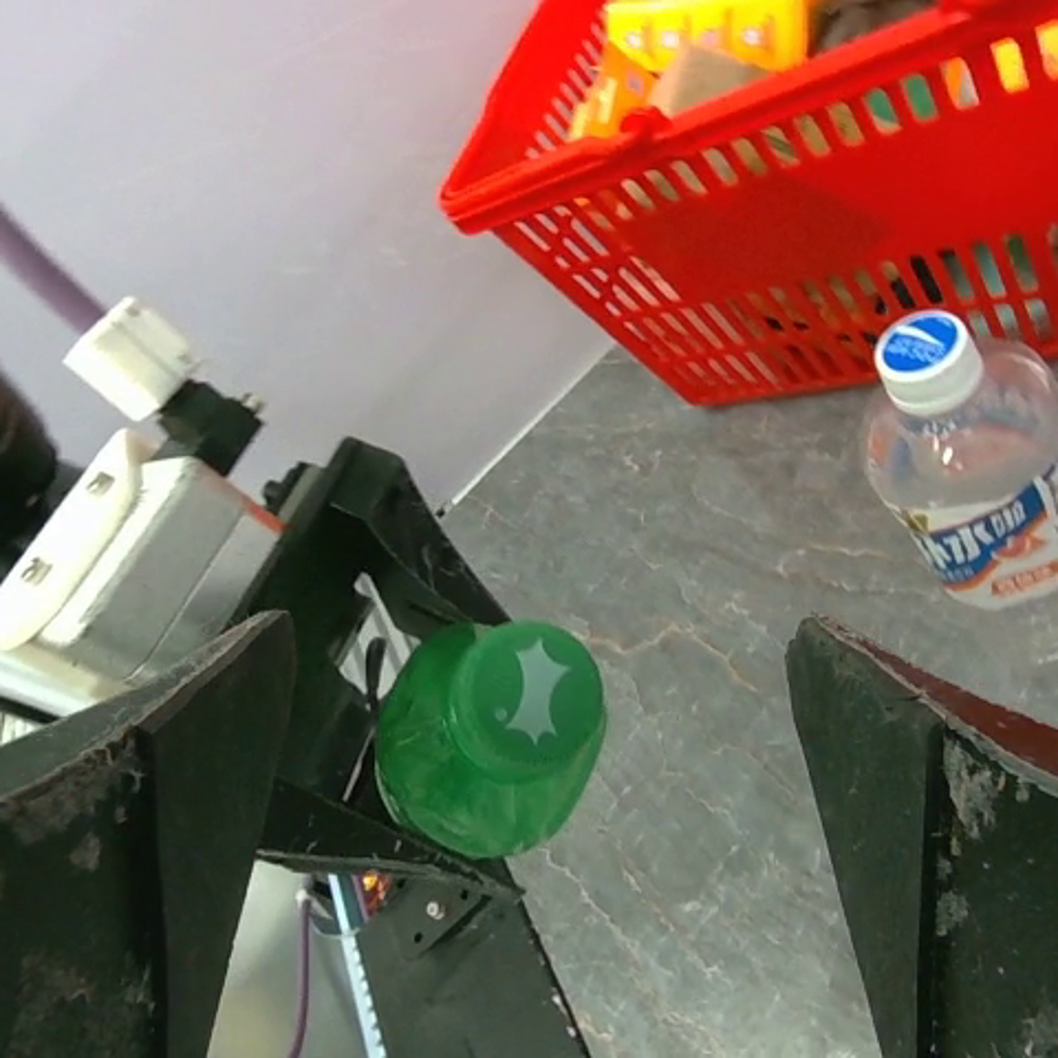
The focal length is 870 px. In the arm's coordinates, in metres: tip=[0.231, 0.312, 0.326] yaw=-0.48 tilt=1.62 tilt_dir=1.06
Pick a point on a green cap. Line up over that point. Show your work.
Green cap: pixel (527, 693)
Spot straight below the gripper: (1001, 1005)
Gap right in the picture ≈ -0.017 m
Gap up in the picture ≈ 0.004 m
Picture right, in the arm's axes = (cos(yaw), sin(yaw)) = (cos(-0.48), sin(-0.48)) = (0.887, -0.462)
Picture up, in the arm's axes = (-sin(yaw), cos(yaw)) = (0.462, 0.887)
Move = gap right × picture right + gap up × picture up = -0.017 × (0.887, -0.462) + 0.004 × (0.462, 0.887) = (-0.013, 0.011) m
Goal = tip + move = (0.231, 0.312) + (-0.013, 0.011) = (0.218, 0.323) m
Length of the move = √((-0.013)² + 0.011²) = 0.017 m
Lined up to begin with (within 0.02 m)? 0.017 < 0.02, so yes
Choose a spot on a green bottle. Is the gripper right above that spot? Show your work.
Green bottle: pixel (490, 737)
Spot straight below the gripper: (1001, 1005)
Gap right in the picture ≈ -0.024 m
Gap up in the picture ≈ -0.004 m
Picture right, in the arm's axes = (cos(yaw), sin(yaw)) = (cos(-0.48), sin(-0.48)) = (0.887, -0.462)
Picture up, in the arm's axes = (-sin(yaw), cos(yaw)) = (0.462, 0.887)
Move = gap right × picture right + gap up × picture up = -0.024 × (0.887, -0.462) + (-0.004) × (0.462, 0.887) = (-0.023, 0.008) m
Goal = tip + move = (0.231, 0.312) + (-0.023, 0.008) = (0.208, 0.320) m
Length of the move = √((-0.023)² + 0.008²) = 0.024 m
Lined up (within 0.02 m)? 0.024 ≥ 0.02, so no
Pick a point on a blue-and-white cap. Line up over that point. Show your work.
Blue-and-white cap: pixel (924, 353)
Spot straight below the gripper: (1001, 1005)
Gap right in the picture ≈ 0.077 m, ignoring height (the point only appears left of the landing spot because of the viewpoint)
Gap up in the picture ≈ 0.143 m
Picture right, in the arm's axes = (cos(yaw), sin(yaw)) = (cos(-0.48), sin(-0.48)) = (0.887, -0.462)
Picture up, in the arm's axes = (-sin(yaw), cos(yaw)) = (0.462, 0.887)
Move = gap right × picture right + gap up × picture up = 0.077 × (0.887, -0.462) + 0.143 × (0.462, 0.887) = (0.134, 0.091) m
Goal = tip + move = (0.231, 0.312) + (0.134, 0.091) = (0.365, 0.403) m
Length of the move = √(0.134² + 0.091²) = 0.162 m
Lined up to begin with (within 0.02 m)? 0.162 ≥ 0.02, so no
